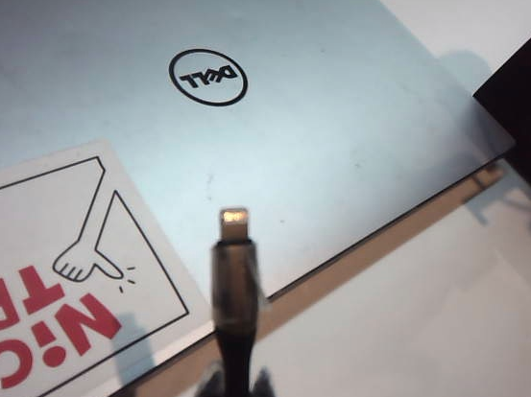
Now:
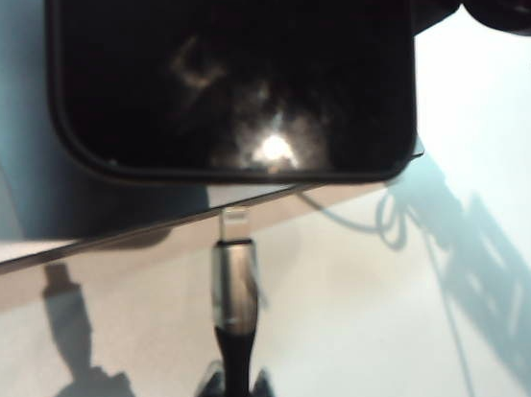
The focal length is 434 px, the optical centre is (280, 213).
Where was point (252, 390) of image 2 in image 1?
on the gripper
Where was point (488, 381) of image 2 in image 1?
out of view
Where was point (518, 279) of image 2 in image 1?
out of view
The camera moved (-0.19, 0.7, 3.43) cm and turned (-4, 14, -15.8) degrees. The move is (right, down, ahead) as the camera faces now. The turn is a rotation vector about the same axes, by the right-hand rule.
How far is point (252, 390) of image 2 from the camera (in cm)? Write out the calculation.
Match in image 1: it moves with the camera, so can't triangulate
Depth by eye ≈ 8.6 cm
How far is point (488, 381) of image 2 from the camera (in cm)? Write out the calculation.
Match in image 1: out of view, so can't triangulate
Depth by eye ≈ 26.5 cm
